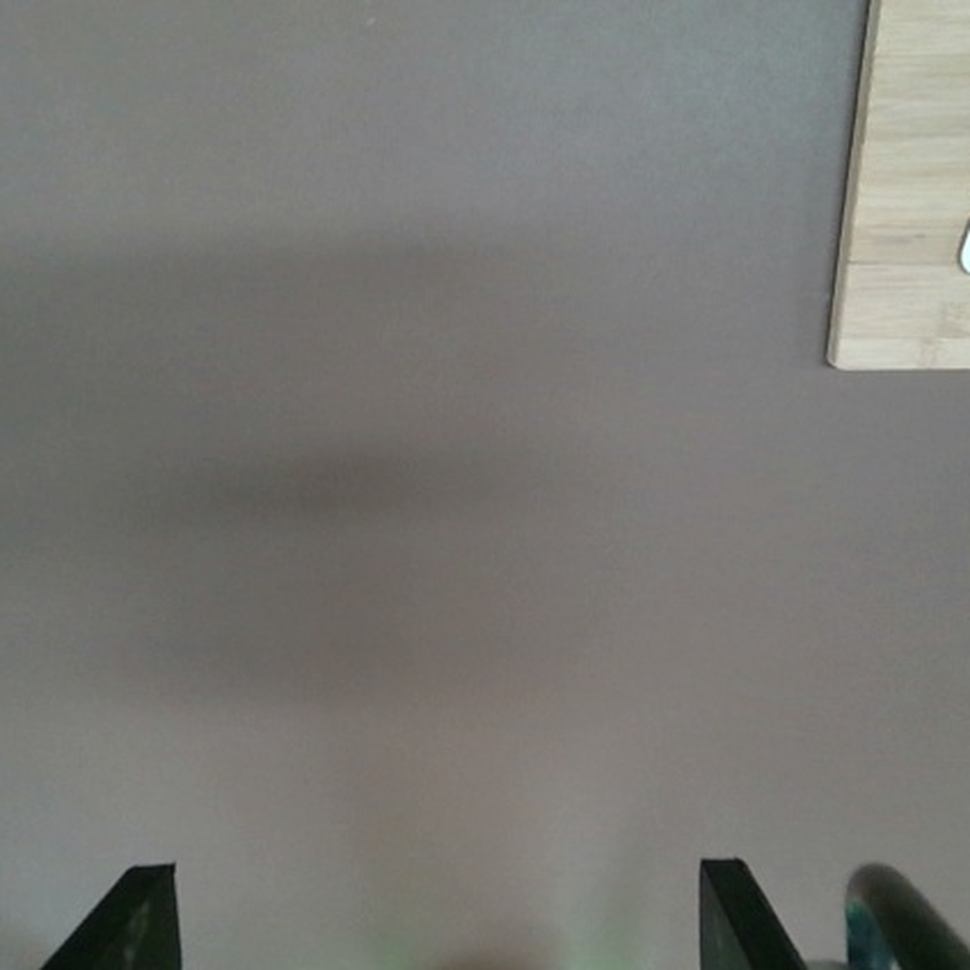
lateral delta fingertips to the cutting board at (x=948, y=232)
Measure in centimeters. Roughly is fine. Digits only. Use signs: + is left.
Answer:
-24
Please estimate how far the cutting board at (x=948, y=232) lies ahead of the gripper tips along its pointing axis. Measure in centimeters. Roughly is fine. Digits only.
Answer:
30
